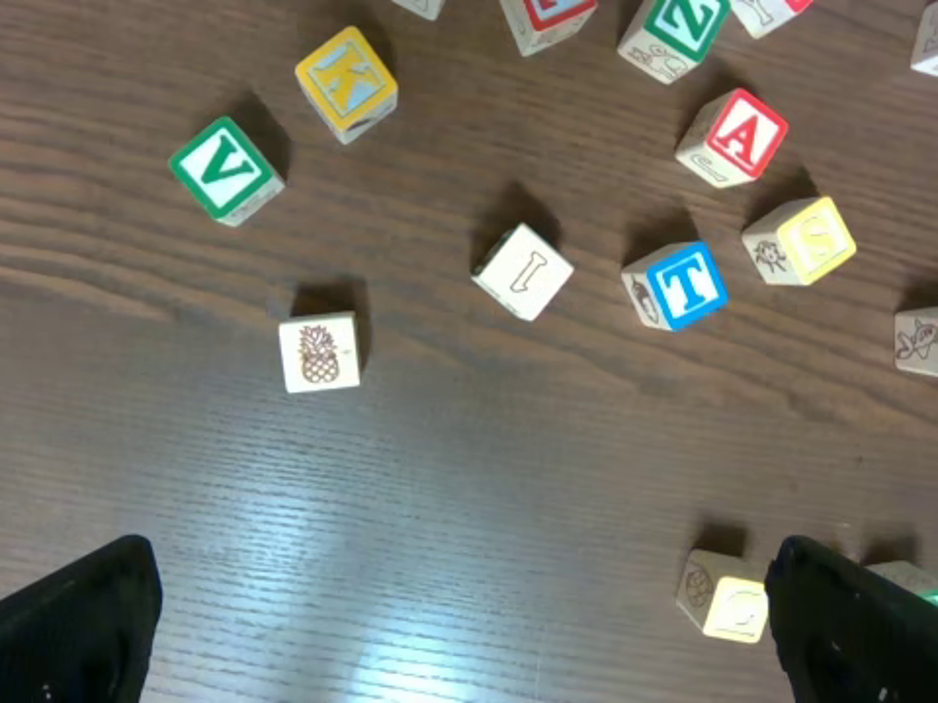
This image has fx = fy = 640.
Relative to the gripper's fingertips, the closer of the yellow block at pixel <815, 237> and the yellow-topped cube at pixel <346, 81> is the yellow-topped cube.
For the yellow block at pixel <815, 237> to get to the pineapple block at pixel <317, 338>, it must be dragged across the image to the left.
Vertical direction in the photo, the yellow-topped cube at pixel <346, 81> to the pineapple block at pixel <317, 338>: down.
